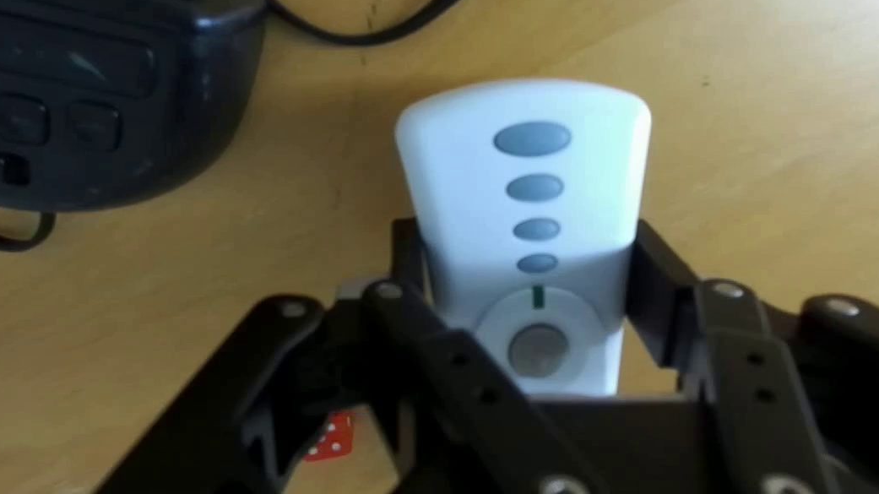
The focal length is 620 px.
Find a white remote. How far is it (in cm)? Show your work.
Location: (521, 149)
Endpoints: (418, 219), (630, 247)
Apparent size = sqrt((630 - 418)^2 + (247 - 219)^2) = 214 px
True size ≈ 5.3 cm
Distance = focal length * true size / apparent size = 620 * 5.3 / 214 = 15.4 cm
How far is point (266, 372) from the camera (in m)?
0.098
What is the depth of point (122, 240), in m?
0.190
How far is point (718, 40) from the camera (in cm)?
18.0
